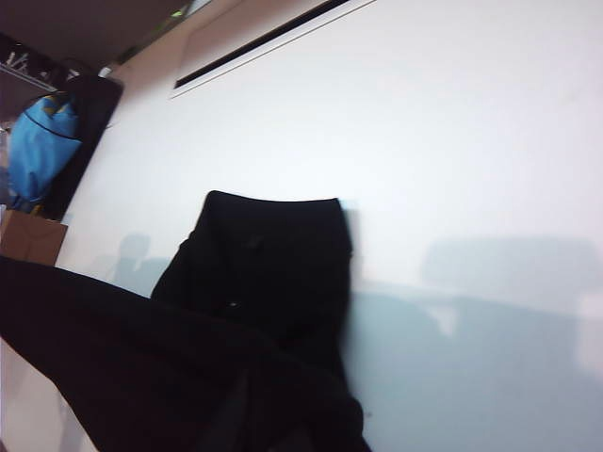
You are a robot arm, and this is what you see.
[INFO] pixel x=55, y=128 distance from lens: 0.80 meters
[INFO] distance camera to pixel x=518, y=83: 0.26 meters
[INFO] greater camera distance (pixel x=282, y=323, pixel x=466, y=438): pixel x=282, y=323
